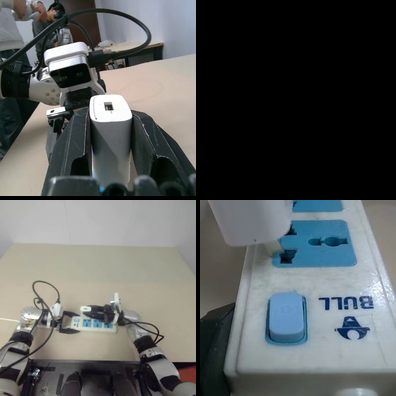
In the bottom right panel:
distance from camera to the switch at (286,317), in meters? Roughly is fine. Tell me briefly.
The distance between the lens and the switch at (286,317) is 0.08m.

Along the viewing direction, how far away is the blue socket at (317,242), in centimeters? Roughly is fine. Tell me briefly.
The depth of the blue socket at (317,242) is 11cm.

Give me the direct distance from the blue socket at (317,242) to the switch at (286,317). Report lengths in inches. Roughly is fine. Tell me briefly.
The switch at (286,317) lies at a distance from the blue socket at (317,242) of about 2in.

